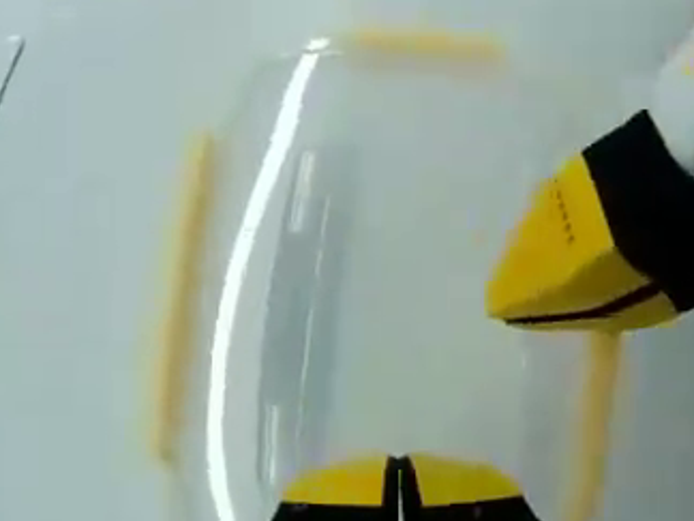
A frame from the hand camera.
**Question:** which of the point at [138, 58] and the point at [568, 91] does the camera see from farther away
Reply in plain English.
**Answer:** Of the point at [138, 58] and the point at [568, 91], the one with the larger depth is the point at [138, 58].

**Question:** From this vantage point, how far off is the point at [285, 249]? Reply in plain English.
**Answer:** From the viewpoint of this photo, the point at [285, 249] is 18.2cm away.

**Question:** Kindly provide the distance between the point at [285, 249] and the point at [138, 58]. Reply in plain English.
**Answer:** The actual distance between the point at [285, 249] and the point at [138, 58] is close to 15.0cm.

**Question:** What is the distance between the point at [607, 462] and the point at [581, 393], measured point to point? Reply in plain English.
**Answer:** distance from the point at [607, 462] to the point at [581, 393] is roughly 3.2cm

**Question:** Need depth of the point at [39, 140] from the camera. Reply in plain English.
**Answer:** The point at [39, 140] sits 22.5cm from the camera.

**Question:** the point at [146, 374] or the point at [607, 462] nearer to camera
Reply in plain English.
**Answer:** In the comparison between the point at [146, 374] and the point at [607, 462], the closer to the camera is the point at [607, 462].

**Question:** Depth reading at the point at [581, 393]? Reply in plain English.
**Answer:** Measured from the camera, the point at [581, 393] is 15.1cm away.

